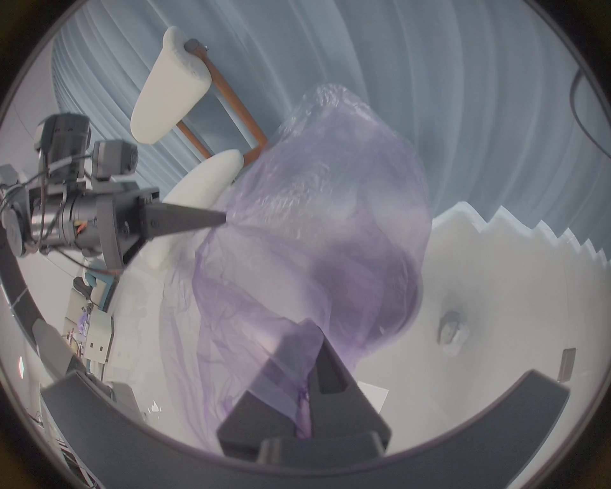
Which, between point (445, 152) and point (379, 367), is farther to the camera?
point (379, 367)

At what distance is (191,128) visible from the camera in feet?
1.477

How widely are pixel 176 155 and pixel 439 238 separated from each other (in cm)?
123.1

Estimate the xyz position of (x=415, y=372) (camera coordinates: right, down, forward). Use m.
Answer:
(0.297, 0.342, 0.321)

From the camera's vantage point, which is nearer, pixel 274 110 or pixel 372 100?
pixel 372 100

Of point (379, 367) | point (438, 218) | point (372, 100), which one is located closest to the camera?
point (372, 100)

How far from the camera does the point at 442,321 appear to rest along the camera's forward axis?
35.1 cm

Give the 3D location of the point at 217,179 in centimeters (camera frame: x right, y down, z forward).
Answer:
(-18.4, -13.8, 30.6)

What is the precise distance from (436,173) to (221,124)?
73.7 cm

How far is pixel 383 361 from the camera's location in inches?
14.64

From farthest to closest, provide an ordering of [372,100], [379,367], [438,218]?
1. [438,218]
2. [379,367]
3. [372,100]

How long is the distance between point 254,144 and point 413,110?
1.638ft

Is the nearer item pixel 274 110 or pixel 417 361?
pixel 417 361

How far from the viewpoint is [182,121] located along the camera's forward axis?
414 millimetres

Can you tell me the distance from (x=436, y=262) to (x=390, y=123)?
16.98 inches

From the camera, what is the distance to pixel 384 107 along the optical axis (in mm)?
297

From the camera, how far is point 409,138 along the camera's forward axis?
1.210 ft

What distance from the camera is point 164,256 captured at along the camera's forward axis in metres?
0.240

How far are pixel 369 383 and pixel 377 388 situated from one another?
0.026 metres

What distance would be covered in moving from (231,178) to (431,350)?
0.672 m

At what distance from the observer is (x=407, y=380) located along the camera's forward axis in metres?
0.318

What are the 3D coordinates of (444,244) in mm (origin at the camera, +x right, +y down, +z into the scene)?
(468, -1, 447)

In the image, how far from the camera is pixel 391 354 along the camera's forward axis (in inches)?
14.72
